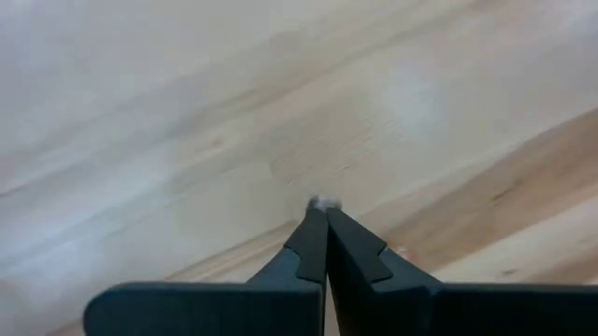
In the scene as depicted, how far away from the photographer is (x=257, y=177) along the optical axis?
13.4cm

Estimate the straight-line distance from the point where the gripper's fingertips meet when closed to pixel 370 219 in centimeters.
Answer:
4.0

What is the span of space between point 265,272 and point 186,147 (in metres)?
0.085

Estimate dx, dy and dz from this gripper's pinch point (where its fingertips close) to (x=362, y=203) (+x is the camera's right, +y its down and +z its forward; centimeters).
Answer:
(1.8, -0.4, 3.1)

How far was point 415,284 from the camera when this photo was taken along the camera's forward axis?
2.24 inches

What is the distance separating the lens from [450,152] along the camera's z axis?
0.140 meters

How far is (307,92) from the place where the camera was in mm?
130

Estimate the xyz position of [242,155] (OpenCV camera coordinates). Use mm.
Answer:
(-26, -7, 132)

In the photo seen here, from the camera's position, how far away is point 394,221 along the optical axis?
14.3cm

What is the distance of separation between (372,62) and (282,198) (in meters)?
0.071

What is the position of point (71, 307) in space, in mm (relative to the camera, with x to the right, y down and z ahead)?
(-104, 62, 136)

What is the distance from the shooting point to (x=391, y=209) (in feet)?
0.467

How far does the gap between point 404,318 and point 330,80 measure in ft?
0.339

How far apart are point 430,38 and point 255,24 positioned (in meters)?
0.075

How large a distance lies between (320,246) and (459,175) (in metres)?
0.099

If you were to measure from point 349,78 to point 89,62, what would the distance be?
0.107m

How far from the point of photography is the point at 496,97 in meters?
0.138

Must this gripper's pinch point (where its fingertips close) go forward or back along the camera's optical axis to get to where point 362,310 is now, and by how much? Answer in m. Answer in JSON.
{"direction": "back", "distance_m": 0.044}

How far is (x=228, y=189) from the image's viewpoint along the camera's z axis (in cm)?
13.4

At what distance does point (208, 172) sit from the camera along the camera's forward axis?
132 millimetres

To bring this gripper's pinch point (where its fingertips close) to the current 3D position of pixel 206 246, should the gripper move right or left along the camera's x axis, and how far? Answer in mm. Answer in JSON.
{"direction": "left", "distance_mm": 53}

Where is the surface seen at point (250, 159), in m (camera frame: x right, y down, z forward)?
(-0.022, -0.005, 0.132)
